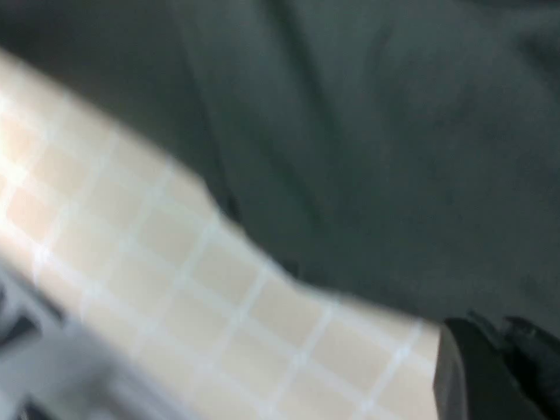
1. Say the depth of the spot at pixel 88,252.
366 mm
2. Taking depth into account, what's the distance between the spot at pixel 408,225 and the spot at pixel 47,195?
250 mm
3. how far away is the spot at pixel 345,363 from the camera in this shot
313 mm
